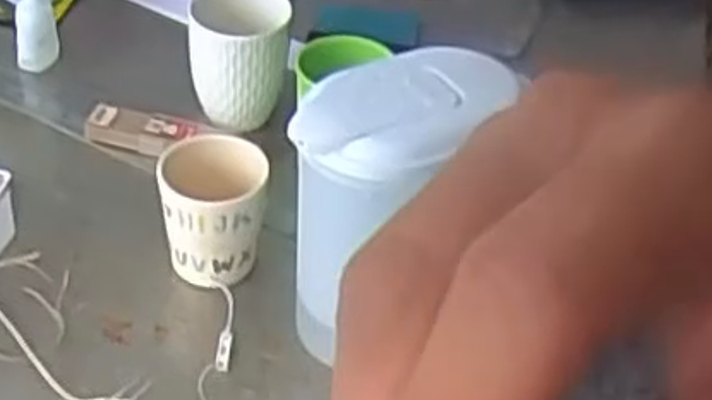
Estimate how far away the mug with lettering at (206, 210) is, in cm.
75.3
